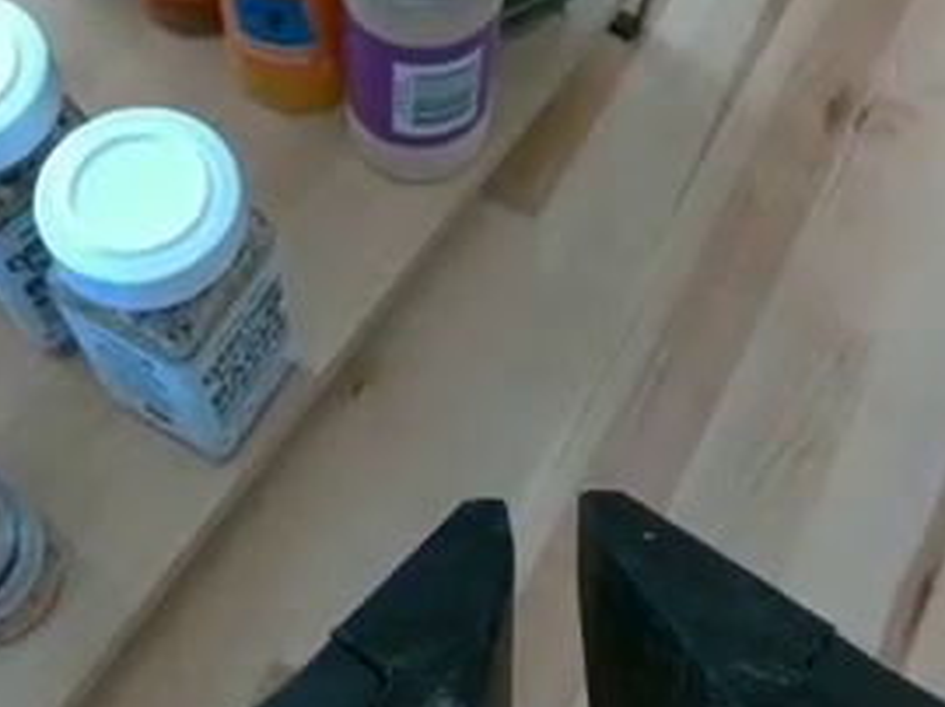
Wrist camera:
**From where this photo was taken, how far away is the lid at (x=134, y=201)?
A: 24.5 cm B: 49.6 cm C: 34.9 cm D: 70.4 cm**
A

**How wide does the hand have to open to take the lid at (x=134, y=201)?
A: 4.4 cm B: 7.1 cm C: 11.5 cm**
A

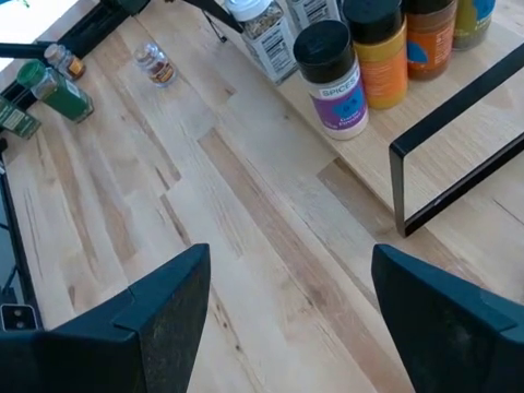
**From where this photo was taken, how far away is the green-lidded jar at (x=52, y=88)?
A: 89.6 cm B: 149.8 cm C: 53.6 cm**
C

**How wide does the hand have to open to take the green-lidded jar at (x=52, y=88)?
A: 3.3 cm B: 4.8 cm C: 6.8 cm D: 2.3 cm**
B

